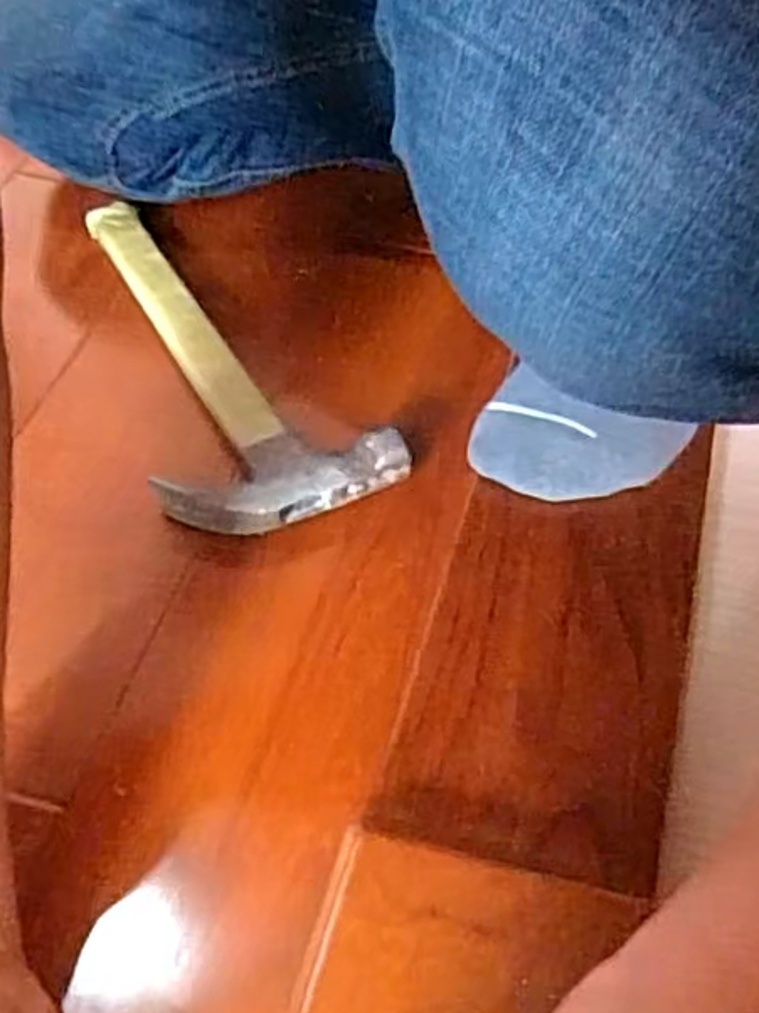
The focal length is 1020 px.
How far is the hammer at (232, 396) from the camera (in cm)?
59.4
